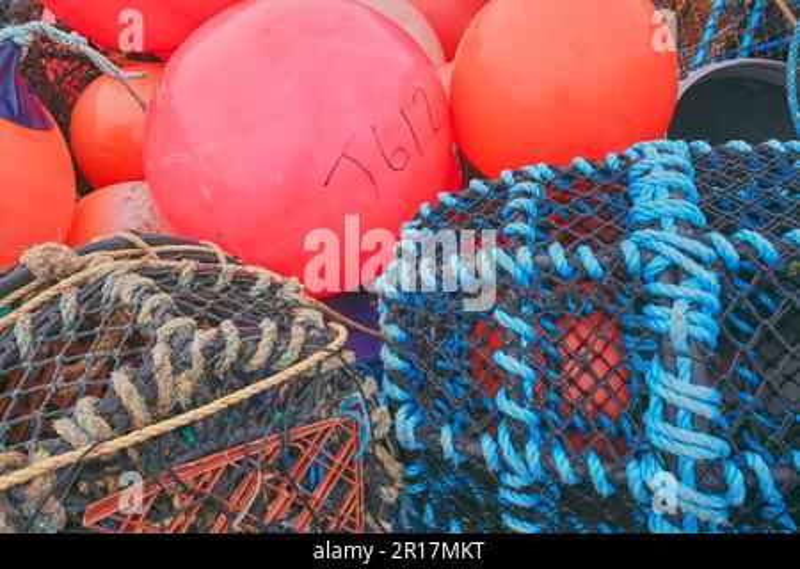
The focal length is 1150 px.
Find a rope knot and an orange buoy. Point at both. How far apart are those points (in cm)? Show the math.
Rope knot: pixel (52, 262), depth ~ 134.4 cm
Orange buoy: pixel (112, 127), depth ~ 202.3 cm
Gap in the image plane ~ 27.0 cm
Depth gap = 202.3 - 134.4 = 67.9 cm
Total distance = sqrt(gap in the image plane**2 + depth gap**2) = sqrt(27.0**2 + 67.9**2) = 73.1 cm
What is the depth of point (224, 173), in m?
1.60
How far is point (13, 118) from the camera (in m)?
1.79
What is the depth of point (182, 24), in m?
1.97
